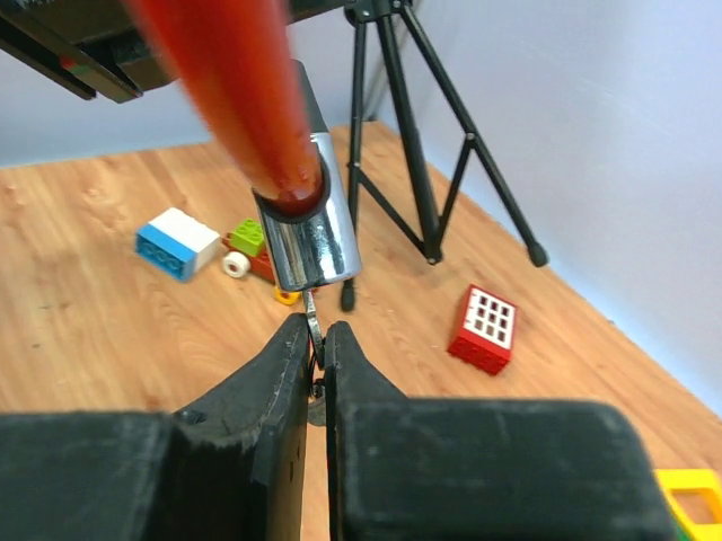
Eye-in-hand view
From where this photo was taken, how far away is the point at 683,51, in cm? 58.3
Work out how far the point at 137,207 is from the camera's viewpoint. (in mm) 547
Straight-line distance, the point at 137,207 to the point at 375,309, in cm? 30.0
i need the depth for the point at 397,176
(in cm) 79.0
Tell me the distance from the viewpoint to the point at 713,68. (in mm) 568
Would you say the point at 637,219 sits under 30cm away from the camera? No.
